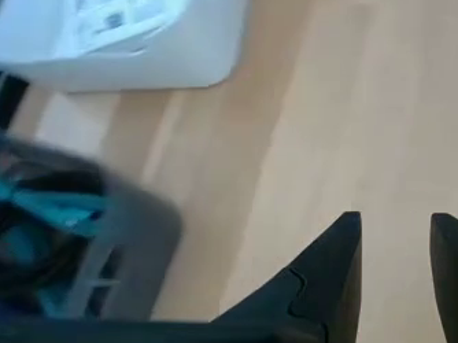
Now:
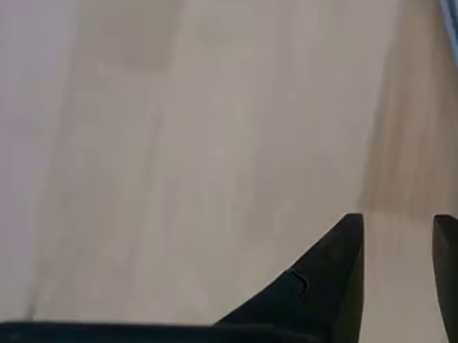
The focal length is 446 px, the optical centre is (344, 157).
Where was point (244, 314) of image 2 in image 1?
on the gripper
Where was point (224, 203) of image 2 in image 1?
out of view
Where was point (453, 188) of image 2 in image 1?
out of view
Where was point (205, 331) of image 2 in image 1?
on the gripper
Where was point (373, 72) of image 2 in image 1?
out of view
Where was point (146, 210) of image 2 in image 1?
out of view
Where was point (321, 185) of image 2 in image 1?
out of view
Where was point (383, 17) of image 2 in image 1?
out of view
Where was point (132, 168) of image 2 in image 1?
out of view
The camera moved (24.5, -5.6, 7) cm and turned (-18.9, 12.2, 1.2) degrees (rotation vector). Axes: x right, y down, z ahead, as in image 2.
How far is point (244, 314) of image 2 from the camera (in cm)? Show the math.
Same point in image 1: it moves with the camera, so can't triangulate
Depth ≈ 6.1 cm
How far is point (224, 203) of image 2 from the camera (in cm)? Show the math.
Same point in image 1: out of view, so can't triangulate
Depth ≈ 19.8 cm
